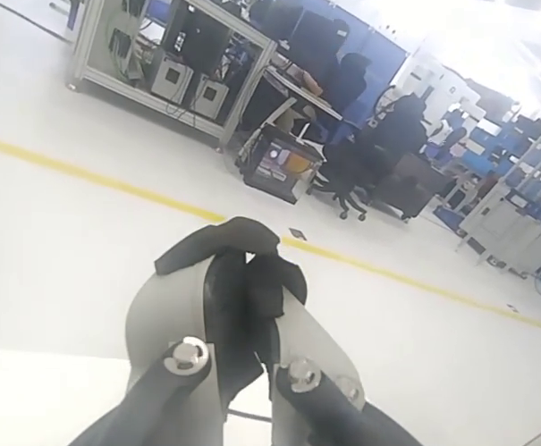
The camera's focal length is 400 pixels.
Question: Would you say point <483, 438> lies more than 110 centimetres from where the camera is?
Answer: yes

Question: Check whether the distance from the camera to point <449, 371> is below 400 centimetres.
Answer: yes

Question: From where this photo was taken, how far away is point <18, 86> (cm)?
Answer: Looks like 246 centimetres.

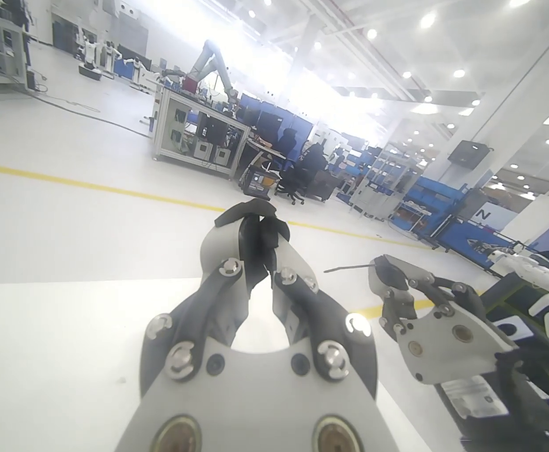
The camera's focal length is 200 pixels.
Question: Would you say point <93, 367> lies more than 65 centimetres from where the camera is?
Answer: no

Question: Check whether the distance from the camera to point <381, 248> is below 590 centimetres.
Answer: yes

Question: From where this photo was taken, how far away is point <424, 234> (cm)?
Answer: Looks like 612 centimetres.

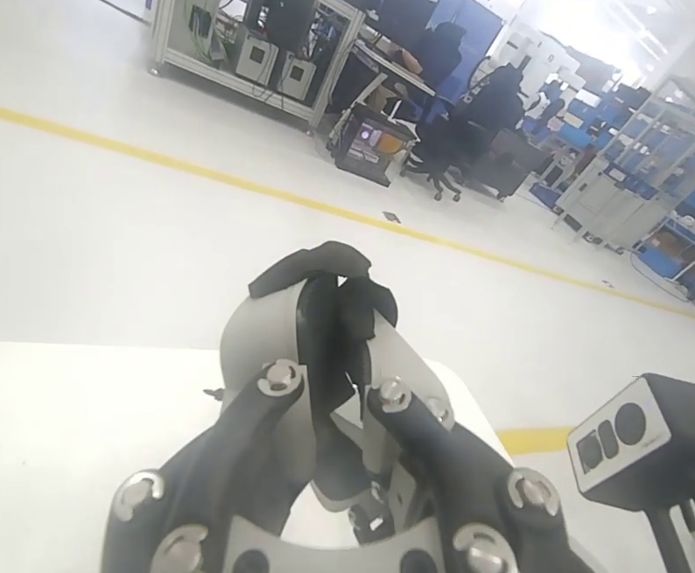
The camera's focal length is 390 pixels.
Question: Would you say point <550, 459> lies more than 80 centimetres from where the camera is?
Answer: yes

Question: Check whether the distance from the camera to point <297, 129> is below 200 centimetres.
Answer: no

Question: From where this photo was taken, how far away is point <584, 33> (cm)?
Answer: Looks like 753 centimetres.

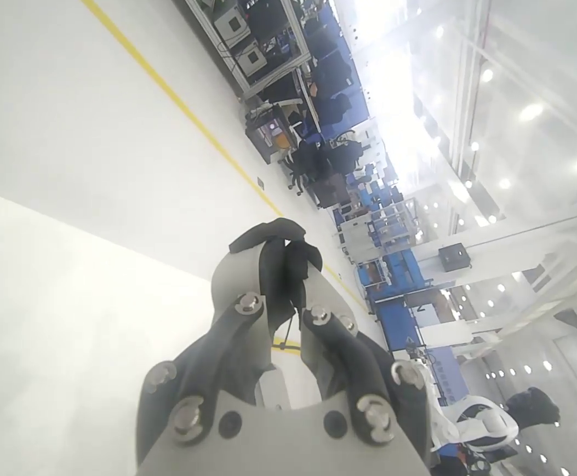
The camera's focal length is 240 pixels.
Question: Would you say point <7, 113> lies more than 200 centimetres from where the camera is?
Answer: no

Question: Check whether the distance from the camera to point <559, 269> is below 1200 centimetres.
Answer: yes

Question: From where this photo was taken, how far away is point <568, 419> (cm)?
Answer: Looks like 588 centimetres.

